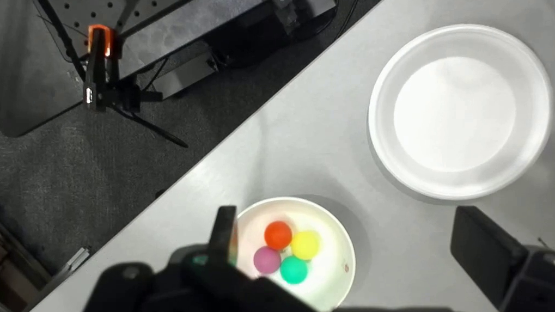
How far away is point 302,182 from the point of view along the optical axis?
1.878 feet

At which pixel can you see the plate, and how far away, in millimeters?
(455, 115), 538 millimeters

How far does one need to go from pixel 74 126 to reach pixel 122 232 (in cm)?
93.9

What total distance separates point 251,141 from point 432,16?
289 millimetres

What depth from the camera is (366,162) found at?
0.561 meters

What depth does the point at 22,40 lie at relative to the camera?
1.718ft

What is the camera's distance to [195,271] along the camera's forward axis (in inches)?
4.25

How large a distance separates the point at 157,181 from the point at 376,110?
3.384 ft

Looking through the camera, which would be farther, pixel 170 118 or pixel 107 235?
pixel 107 235

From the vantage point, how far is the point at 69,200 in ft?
4.685

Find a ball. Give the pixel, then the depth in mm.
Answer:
(278, 236), 541 mm

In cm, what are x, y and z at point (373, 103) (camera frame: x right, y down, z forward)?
(12.5, -6.9, 52.6)

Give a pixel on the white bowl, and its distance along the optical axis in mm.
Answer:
[333, 248], 546 mm

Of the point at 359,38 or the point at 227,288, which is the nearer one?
the point at 227,288

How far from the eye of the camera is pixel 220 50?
1.203 metres

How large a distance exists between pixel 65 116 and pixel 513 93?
135.8 cm

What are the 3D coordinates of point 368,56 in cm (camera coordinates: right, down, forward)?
(12.1, -13.3, 54.2)

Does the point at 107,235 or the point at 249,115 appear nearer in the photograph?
the point at 249,115

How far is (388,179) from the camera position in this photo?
1.841 feet

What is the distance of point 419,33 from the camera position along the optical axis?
0.533 meters
